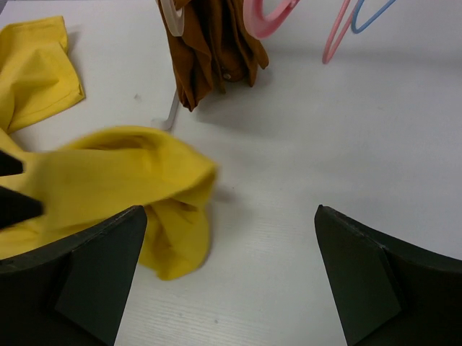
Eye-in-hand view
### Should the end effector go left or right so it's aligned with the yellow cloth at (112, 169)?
left

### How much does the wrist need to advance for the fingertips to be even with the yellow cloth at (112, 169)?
11.0 cm

